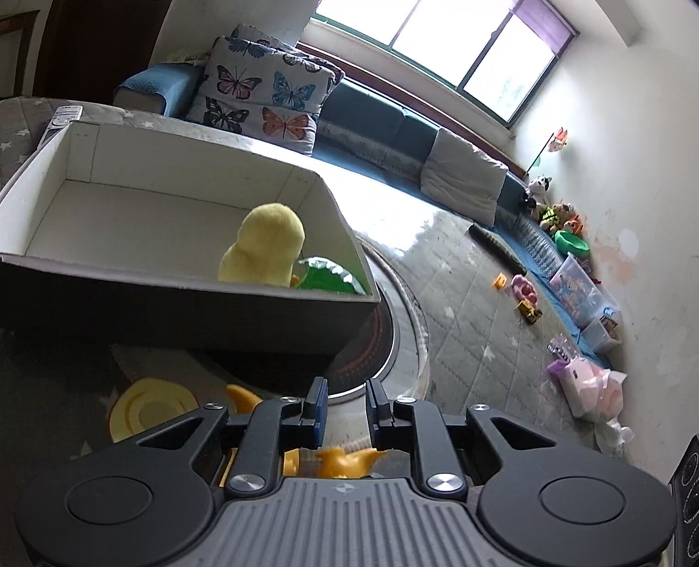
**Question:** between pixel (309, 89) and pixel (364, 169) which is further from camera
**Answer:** Pixel (364, 169)

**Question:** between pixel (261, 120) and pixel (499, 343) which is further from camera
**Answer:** Pixel (261, 120)

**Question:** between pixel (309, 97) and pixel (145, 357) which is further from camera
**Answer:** Pixel (309, 97)

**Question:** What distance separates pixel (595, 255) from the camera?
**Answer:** 181 cm

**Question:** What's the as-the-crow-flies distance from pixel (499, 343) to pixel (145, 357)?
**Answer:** 40 cm

